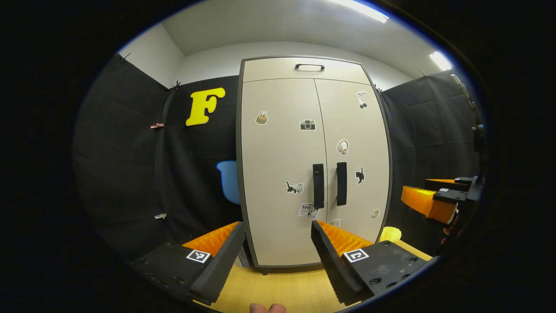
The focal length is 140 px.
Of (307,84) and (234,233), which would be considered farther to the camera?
(307,84)

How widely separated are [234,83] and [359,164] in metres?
0.941

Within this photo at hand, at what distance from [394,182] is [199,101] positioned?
1.437 meters

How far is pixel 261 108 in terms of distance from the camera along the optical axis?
42.2 centimetres

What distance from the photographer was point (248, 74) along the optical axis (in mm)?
425

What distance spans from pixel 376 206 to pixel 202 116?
1.089 m

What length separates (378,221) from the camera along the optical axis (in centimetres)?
41.7

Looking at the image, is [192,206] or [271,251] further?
[192,206]

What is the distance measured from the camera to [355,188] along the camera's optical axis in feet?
1.383

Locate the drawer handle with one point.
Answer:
(309, 67)

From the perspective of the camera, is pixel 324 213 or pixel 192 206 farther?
pixel 192 206

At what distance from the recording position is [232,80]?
0.813 metres

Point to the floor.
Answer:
(282, 291)

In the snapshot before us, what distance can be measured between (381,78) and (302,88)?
1223 mm

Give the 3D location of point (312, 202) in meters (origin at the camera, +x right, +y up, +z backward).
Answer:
(0.102, -0.158, -0.423)

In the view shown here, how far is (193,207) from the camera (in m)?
0.765

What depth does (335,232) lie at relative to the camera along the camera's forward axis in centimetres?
11.2

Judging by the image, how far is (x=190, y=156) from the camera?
2.531 ft

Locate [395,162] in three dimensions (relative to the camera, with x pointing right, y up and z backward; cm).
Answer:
(75.4, -2.6, -69.7)
